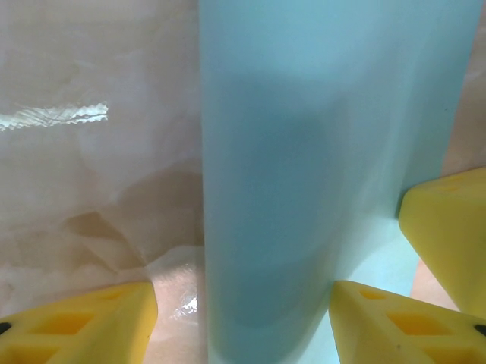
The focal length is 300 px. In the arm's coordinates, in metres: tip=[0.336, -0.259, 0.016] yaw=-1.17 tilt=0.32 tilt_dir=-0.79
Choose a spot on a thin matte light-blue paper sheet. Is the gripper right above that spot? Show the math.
Thin matte light-blue paper sheet: at (331, 96)
Spot straight below the gripper: (240, 292)
Gap right in the picture: about 0.024 m
Gap up in the picture: about 0.059 m
Picture right, in the arm's axes = (cos(yaw), sin(yaw)) = (cos(-1.17), sin(-1.17)) = (0.390, -0.921)
Picture up, in the arm's axes = (-sin(yaw), cos(yaw)) = (0.921, 0.390)
Move = gap right * picture right + gap up * picture up = 0.024 * (0.390, -0.921) + 0.059 * (0.921, 0.390) = (0.064, 0.001) m
Target = tip + move = (0.336, -0.259) + (0.064, 0.001) = (0.400, -0.258) m
Length of the move = sqrt(0.064^2 + 0.001^2) = 0.064 m
Lined up (within 0.02 m)? 0.064 >= 0.02, so no
